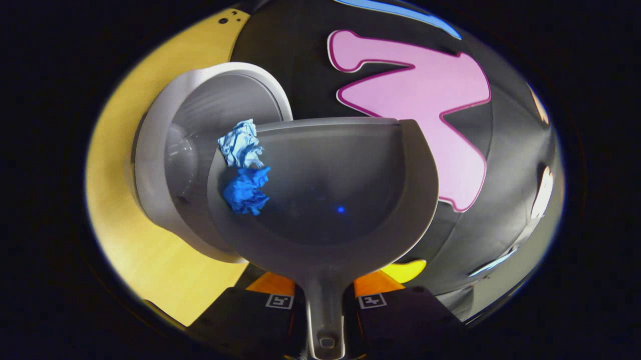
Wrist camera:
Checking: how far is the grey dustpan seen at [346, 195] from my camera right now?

roughly 142 mm

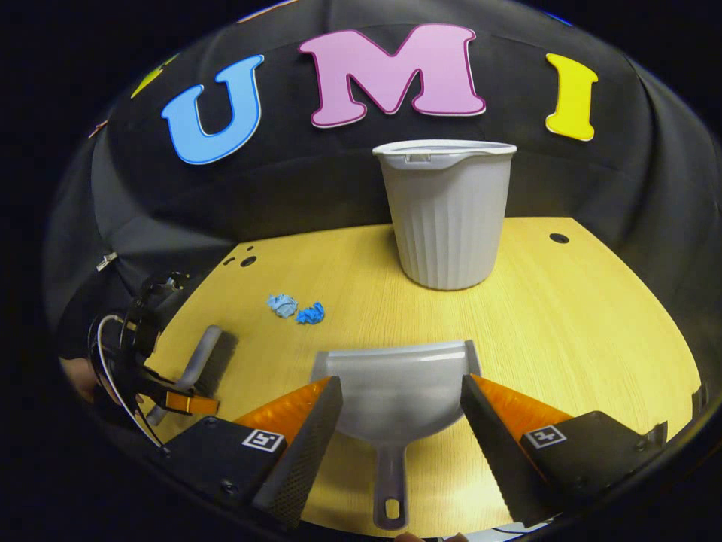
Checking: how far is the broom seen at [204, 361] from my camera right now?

roughly 291 mm

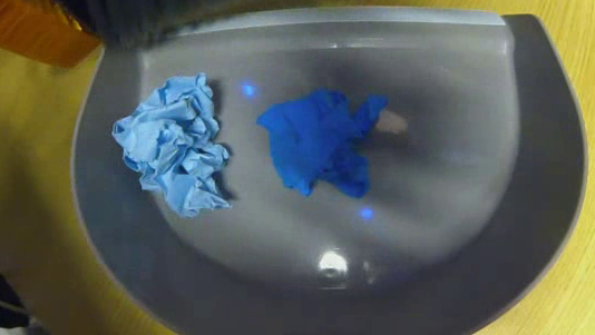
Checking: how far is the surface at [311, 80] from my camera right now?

roughly 152 mm

